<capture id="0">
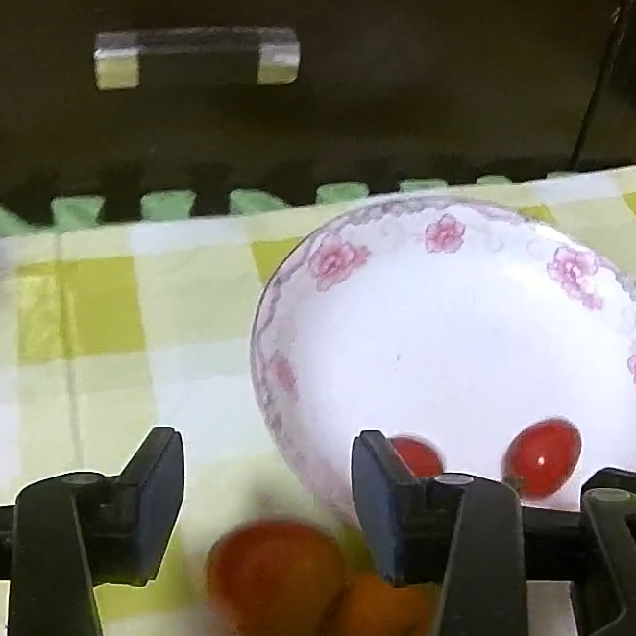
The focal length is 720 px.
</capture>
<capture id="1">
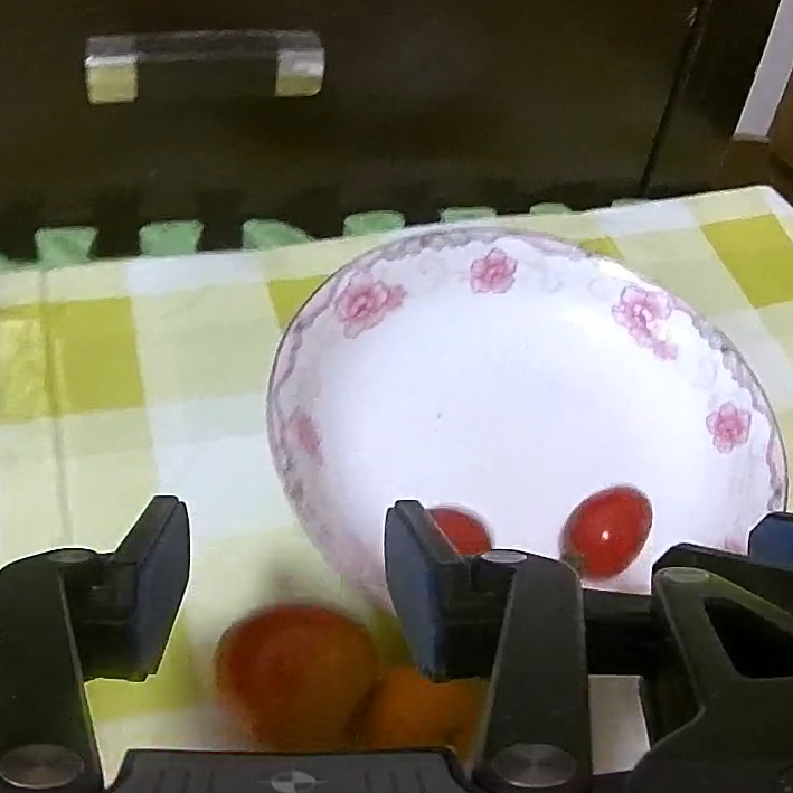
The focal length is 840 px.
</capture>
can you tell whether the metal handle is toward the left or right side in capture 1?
Left
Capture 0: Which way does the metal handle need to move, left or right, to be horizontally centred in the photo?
Right
